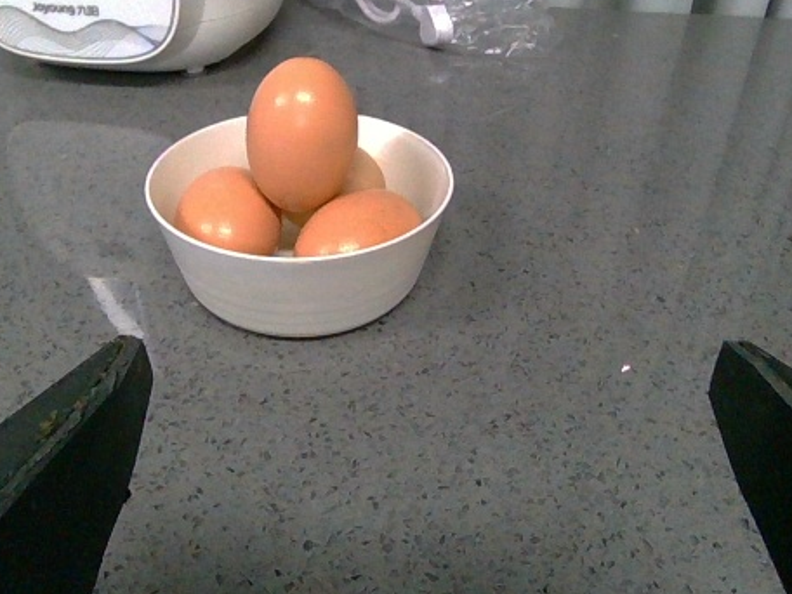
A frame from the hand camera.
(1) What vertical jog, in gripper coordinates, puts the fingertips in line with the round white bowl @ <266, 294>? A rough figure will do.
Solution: It's 8 cm down in the gripper's frame.
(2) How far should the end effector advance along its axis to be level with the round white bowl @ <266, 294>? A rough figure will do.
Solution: 11 cm or so.
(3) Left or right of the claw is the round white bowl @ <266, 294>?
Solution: Easy: left.
